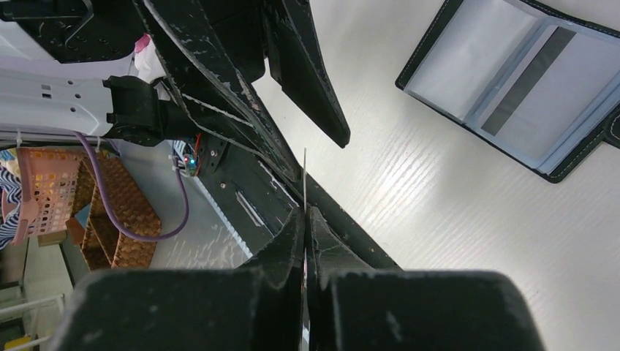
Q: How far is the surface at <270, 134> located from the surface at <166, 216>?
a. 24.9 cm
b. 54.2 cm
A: b.
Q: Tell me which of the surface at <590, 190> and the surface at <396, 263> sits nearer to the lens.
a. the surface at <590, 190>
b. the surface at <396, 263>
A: a.
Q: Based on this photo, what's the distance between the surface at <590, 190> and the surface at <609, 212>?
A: 1.8 cm
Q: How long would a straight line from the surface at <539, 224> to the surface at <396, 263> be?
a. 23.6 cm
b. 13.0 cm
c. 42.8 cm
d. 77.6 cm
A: b.
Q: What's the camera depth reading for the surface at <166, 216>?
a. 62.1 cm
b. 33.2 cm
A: a.
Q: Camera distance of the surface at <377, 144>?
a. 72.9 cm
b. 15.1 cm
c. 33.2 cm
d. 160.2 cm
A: c.
